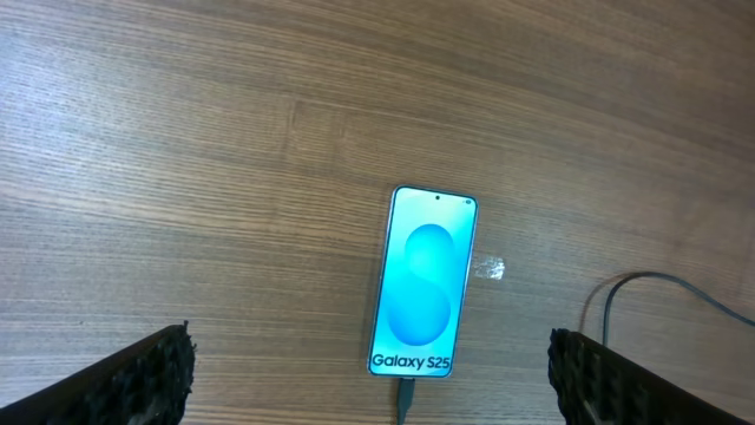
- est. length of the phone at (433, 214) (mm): 145
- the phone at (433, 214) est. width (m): 0.069
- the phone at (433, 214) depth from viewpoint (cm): 29.4
